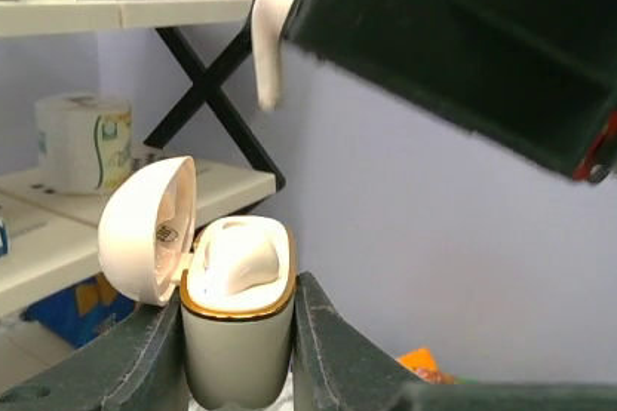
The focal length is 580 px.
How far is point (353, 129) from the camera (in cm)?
71.7
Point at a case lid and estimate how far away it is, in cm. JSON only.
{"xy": [147, 224], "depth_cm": 10.7}
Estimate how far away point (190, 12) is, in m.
0.517
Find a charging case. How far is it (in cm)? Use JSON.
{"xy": [236, 284], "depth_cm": 11.1}
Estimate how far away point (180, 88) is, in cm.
80.1
